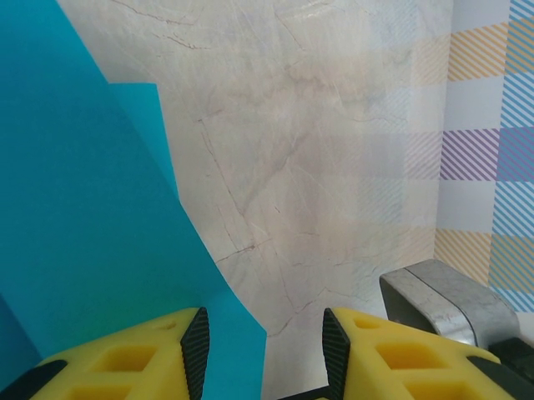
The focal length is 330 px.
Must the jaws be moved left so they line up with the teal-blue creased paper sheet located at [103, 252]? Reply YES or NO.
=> YES.
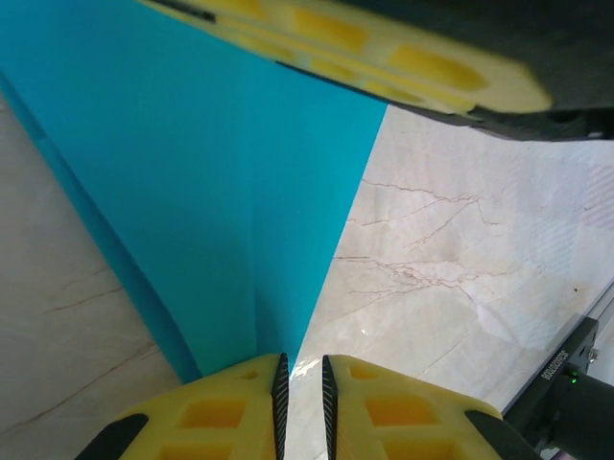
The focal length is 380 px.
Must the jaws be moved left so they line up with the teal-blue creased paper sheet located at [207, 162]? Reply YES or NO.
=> YES.
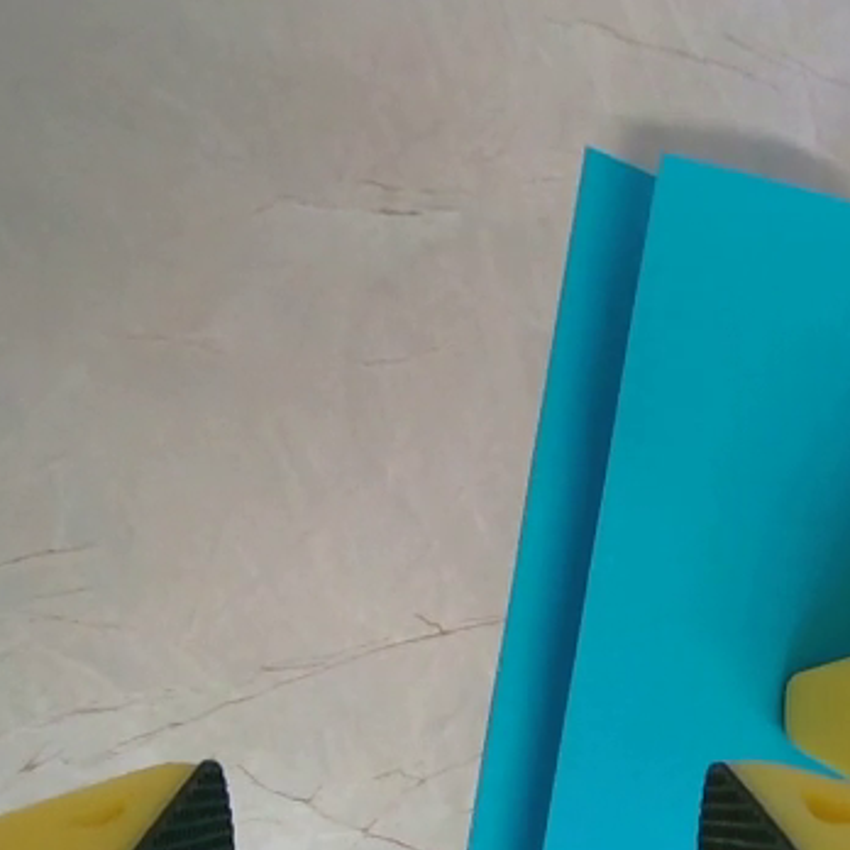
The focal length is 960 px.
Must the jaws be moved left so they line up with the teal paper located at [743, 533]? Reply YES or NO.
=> NO.
